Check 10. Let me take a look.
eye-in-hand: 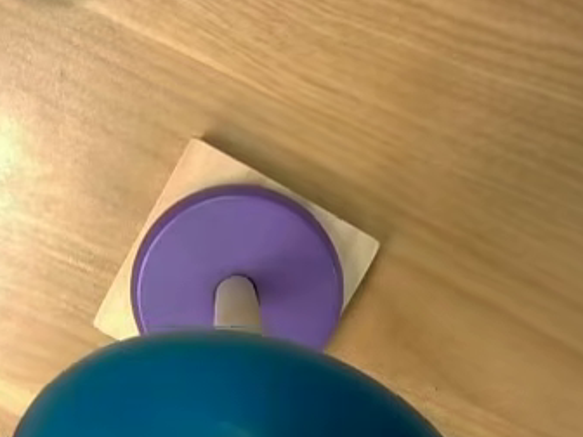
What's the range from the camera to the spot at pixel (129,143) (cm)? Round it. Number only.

27

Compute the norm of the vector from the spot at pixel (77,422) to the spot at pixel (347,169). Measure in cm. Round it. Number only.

21

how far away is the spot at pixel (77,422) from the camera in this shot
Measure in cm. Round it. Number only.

8

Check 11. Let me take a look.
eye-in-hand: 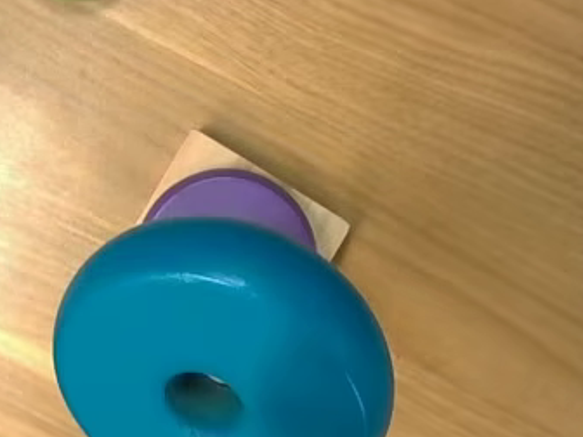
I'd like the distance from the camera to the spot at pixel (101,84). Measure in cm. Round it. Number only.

31

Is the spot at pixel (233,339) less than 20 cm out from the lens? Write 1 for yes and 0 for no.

1

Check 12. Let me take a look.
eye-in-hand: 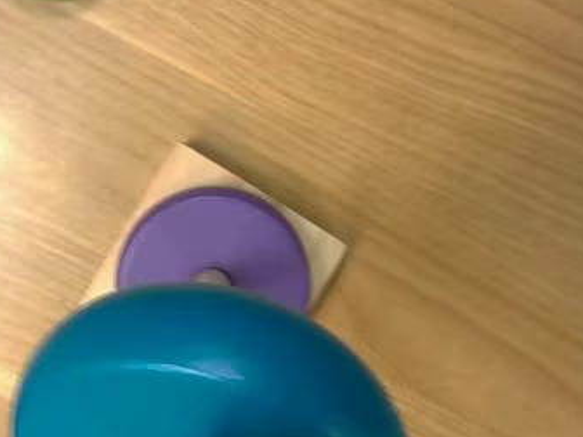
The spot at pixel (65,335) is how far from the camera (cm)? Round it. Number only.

10

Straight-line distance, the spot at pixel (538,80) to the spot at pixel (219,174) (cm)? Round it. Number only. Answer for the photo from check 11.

16

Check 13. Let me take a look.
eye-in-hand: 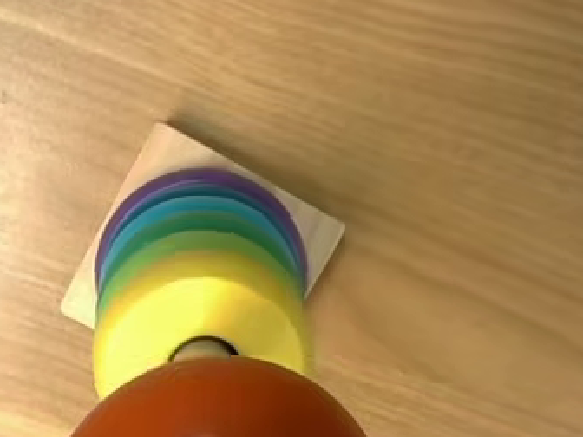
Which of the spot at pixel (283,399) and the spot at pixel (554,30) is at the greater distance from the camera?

spot at pixel (554,30)

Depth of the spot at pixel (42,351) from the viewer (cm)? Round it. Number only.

27

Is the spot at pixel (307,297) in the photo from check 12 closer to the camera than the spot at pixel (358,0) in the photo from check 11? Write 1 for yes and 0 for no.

1

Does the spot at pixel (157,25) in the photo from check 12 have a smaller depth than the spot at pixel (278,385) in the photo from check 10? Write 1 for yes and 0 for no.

0

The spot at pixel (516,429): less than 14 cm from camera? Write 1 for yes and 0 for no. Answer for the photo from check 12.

0

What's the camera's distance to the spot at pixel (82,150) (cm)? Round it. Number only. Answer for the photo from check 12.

29

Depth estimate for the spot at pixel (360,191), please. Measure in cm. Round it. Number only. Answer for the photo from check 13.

28

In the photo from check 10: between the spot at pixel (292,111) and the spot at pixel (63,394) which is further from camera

spot at pixel (292,111)

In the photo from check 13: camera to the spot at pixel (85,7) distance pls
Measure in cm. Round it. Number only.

26

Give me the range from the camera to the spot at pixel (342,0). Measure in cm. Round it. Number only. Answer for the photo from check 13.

27

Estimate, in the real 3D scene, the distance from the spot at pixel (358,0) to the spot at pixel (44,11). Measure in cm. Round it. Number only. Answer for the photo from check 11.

14

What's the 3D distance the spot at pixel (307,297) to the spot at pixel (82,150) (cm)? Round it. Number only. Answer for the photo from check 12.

12

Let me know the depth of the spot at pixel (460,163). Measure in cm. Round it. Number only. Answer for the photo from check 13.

29

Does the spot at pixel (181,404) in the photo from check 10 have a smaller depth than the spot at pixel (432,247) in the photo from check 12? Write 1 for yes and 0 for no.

1

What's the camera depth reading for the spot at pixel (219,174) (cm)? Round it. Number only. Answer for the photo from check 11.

28

